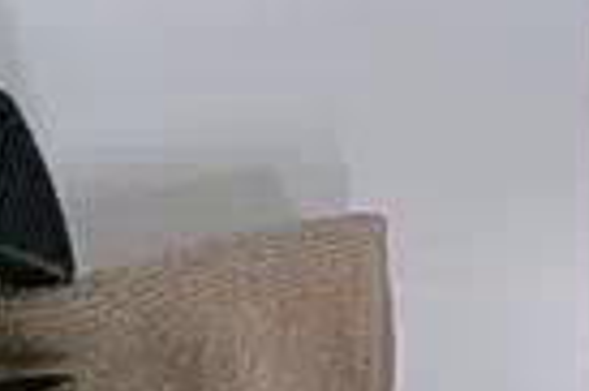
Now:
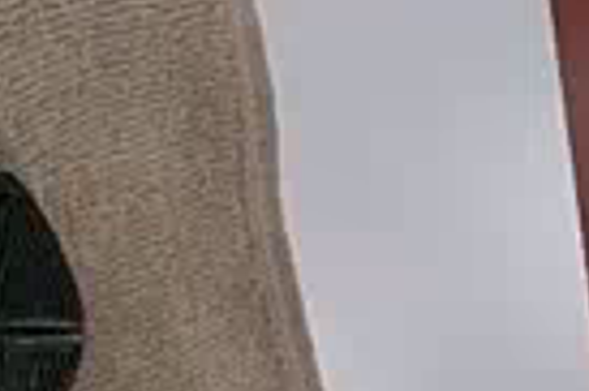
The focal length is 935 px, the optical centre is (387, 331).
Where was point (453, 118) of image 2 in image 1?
[512, 330]
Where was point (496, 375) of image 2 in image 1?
out of view
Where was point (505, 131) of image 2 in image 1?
[554, 341]
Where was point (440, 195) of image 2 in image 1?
out of view
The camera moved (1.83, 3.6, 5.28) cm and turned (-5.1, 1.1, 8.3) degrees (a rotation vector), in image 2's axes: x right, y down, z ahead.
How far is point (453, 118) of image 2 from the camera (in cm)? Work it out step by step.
In image 1: (512, 330)
Lens distortion: small
Without the rotation = (512, 330) rotated by (5.1, -1.1, -8.3) degrees = (487, 230)
Shift in y = 230 − 118 = 112 px
Pixels from centre = 230 − 331 = -101 px
Depth = (focal length × move down − pixels from centre × move ahead) / shift = (935 × 3.6 − (-101) × 5.28) / 112 = (3366 − (-533.28)) / 112 = 3899.28 / 112 = 34.8 cm
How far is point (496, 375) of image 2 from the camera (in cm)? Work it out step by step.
In image 1: out of view, so can't triangulate
Estimated depth ≈ 37.5 cm
